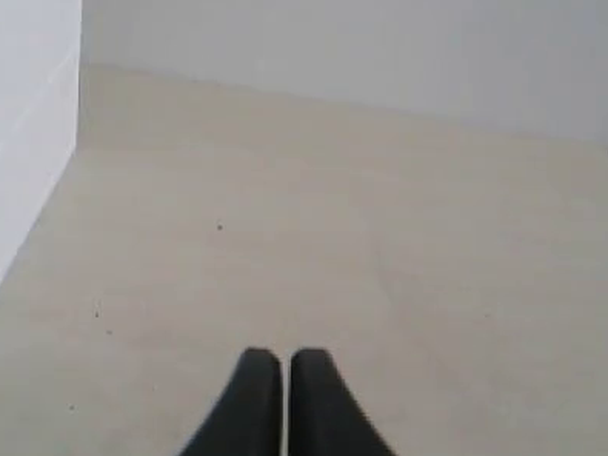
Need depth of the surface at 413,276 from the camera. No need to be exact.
48 centimetres or so.
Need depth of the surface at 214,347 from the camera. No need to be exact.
39 centimetres or so.
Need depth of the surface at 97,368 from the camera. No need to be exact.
36 centimetres or so.
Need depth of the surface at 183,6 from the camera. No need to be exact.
65 centimetres or so.
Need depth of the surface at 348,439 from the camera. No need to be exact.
9 centimetres or so.
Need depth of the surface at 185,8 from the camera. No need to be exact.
65 centimetres or so.
